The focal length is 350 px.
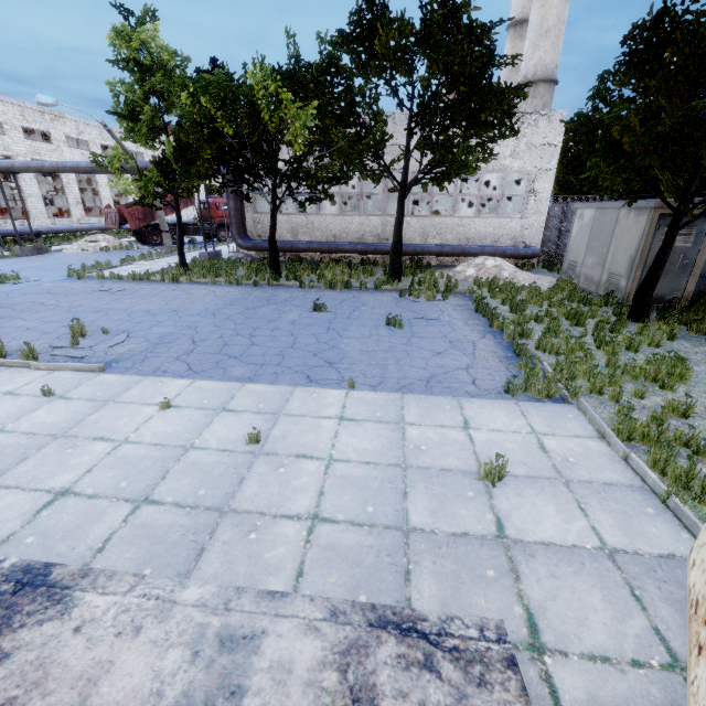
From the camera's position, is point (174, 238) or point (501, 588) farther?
point (174, 238)

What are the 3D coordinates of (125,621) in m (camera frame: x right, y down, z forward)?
(-1.80, 2.12, 2.79)

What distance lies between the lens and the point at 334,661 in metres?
2.55

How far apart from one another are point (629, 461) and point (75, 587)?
6.38 metres

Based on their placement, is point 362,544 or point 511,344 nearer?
point 362,544

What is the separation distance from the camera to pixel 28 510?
3.91 meters

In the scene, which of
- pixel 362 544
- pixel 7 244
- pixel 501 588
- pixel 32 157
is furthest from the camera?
pixel 32 157

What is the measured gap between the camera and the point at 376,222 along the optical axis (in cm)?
2120

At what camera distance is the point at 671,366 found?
715 cm

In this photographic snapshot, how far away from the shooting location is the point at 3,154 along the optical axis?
30.1 meters

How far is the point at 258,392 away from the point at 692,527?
6081mm

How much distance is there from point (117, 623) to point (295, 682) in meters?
1.50

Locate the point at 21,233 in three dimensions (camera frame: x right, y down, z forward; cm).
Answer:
(-2581, -932, 2748)

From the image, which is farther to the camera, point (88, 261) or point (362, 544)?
point (88, 261)

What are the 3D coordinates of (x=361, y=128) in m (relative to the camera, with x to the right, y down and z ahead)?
(0.37, -10.02, 15.75)

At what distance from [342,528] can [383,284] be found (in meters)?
12.3

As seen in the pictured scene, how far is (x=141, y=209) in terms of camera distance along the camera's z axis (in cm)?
2697

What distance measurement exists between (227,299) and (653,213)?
47.9ft

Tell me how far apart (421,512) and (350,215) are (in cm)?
2004

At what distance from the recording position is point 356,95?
12.9 m

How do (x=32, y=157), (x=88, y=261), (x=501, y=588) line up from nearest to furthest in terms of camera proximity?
1. (x=501, y=588)
2. (x=88, y=261)
3. (x=32, y=157)

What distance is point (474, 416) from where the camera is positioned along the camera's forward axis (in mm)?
5812

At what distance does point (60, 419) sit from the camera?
18.2ft
